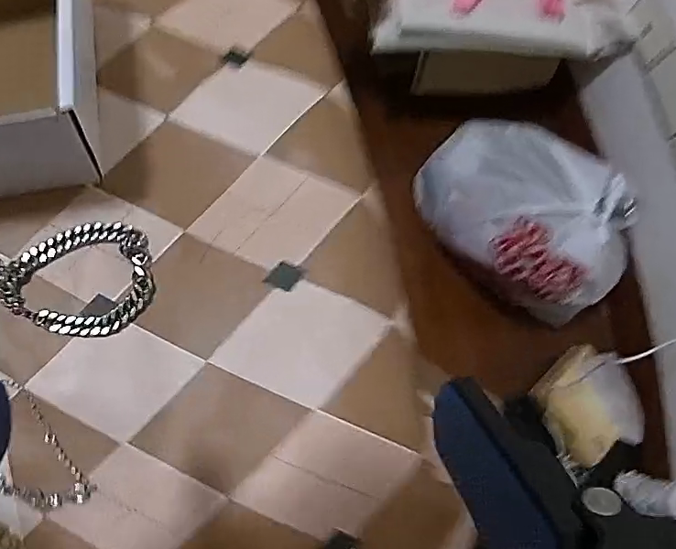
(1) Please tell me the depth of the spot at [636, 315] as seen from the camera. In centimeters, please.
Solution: about 72.0cm
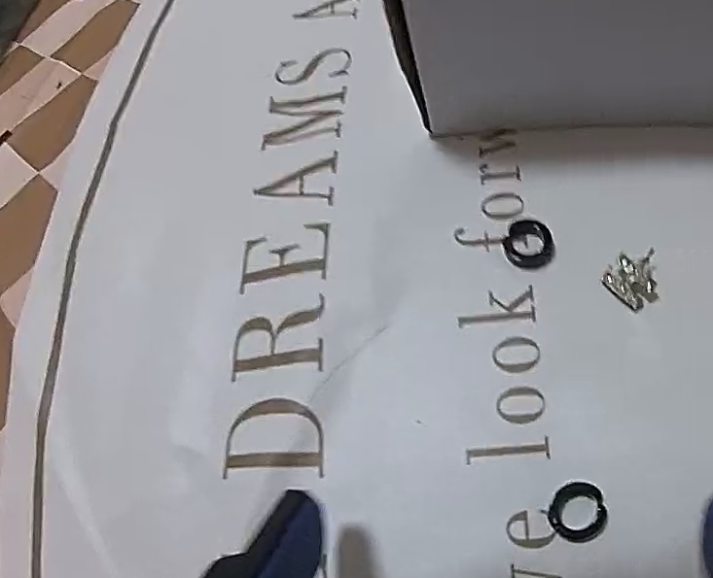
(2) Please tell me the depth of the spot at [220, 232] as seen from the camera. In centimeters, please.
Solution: about 18.3cm
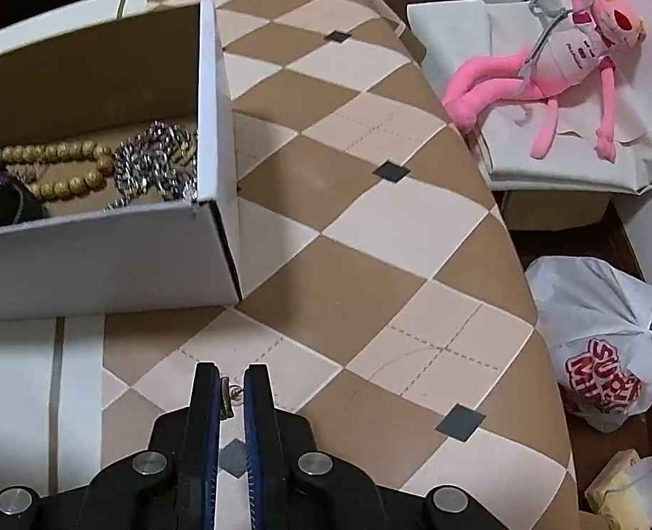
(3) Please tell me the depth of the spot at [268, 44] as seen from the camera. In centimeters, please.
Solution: about 25.6cm
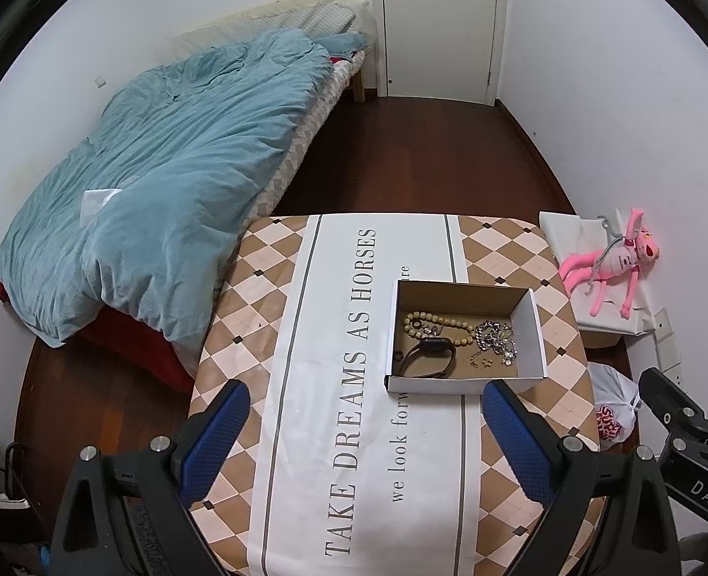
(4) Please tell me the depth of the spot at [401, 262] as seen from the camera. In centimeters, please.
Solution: about 44.7cm
